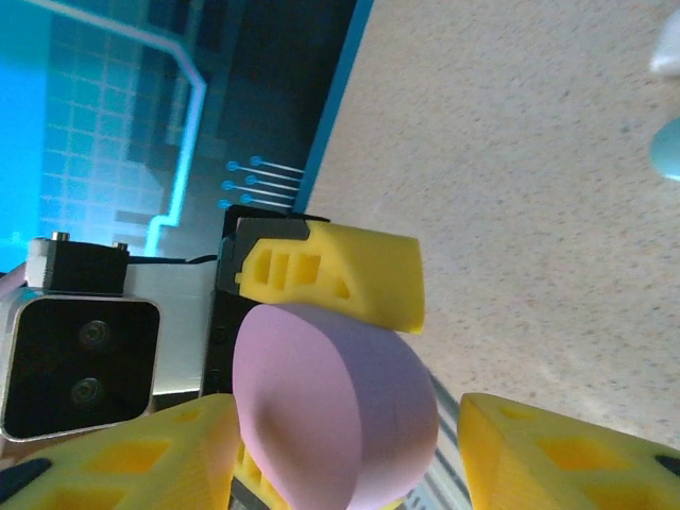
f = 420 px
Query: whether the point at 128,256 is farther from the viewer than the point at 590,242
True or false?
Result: False.
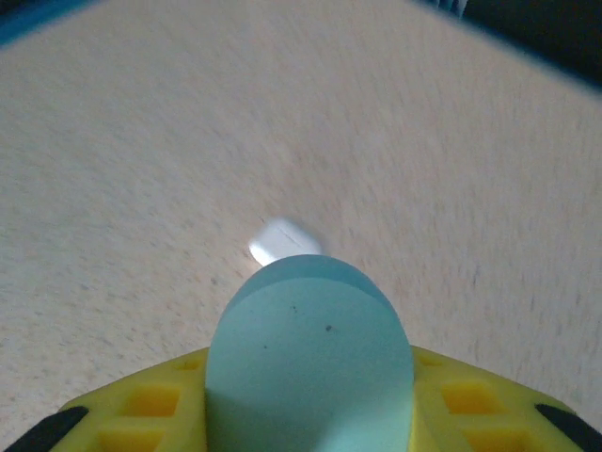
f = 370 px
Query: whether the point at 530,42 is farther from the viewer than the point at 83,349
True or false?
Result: True.
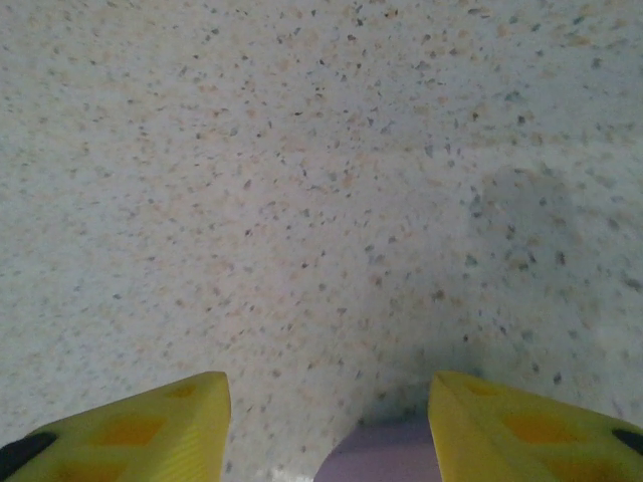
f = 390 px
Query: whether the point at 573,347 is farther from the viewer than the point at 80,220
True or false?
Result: False.
